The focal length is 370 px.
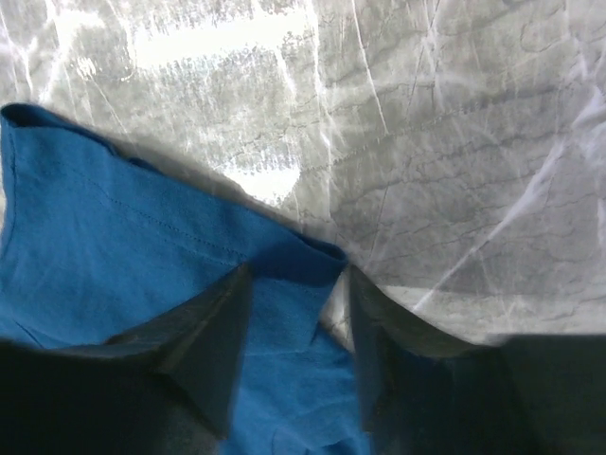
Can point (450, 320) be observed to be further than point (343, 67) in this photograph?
Yes

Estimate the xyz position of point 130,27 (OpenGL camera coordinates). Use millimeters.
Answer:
(-61, 67, -125)

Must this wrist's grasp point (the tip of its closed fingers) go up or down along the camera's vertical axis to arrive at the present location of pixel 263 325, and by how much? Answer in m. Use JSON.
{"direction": "down", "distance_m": 0.025}

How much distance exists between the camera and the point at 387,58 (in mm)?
107

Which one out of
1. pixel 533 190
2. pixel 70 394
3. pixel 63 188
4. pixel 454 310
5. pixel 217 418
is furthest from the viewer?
pixel 63 188

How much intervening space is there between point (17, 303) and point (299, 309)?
0.538ft

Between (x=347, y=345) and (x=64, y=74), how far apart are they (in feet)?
0.532

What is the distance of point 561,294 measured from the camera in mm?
128

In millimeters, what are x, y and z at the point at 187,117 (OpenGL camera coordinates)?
(-45, 40, -137)

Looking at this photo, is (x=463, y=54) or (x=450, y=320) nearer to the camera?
(x=463, y=54)

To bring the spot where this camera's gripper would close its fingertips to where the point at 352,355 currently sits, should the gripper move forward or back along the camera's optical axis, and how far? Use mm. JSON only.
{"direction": "forward", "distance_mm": 22}

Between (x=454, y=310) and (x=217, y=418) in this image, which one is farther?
(x=454, y=310)

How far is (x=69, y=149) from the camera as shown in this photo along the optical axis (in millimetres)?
156

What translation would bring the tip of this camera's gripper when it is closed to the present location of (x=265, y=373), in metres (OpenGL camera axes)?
(-0.017, -0.055, -0.035)

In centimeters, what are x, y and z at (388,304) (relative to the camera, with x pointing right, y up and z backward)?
(2.1, -2.1, -10.0)

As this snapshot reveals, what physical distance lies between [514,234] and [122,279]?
0.167 m

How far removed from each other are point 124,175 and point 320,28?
96 mm

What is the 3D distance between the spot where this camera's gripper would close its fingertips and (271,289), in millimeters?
14

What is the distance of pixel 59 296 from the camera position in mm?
194

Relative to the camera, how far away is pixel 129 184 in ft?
0.495

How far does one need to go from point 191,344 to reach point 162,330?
1.2 cm

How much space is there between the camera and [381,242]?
0.456ft

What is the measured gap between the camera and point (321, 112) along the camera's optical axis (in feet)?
0.397

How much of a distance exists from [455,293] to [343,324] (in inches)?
2.03

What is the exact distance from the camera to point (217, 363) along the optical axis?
0.093m

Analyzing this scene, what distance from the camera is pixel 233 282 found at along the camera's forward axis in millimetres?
120

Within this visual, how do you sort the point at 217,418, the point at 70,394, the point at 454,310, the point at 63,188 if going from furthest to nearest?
the point at 63,188, the point at 454,310, the point at 217,418, the point at 70,394
